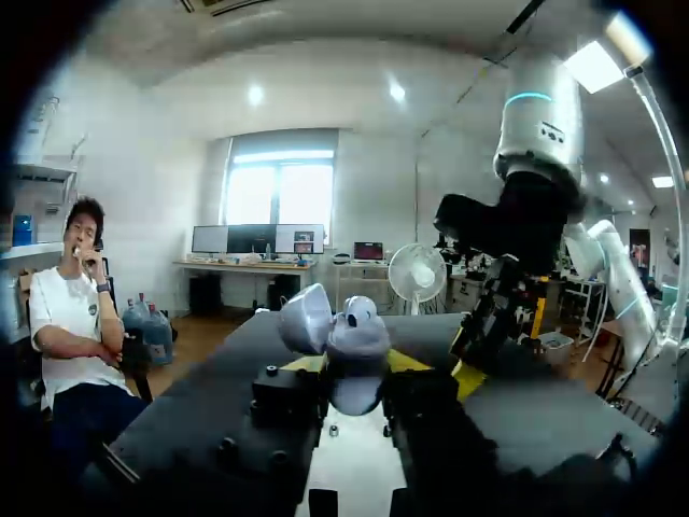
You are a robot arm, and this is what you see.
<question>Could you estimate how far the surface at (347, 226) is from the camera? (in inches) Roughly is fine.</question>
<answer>112</answer>
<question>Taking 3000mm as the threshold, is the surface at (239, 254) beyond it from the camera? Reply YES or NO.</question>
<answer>NO.</answer>
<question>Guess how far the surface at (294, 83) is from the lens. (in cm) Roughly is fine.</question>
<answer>171</answer>
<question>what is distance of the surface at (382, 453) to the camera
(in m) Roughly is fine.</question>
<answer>0.17</answer>
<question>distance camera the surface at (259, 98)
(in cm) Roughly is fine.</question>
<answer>186</answer>
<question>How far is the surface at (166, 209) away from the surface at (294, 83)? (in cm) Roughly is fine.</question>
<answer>198</answer>
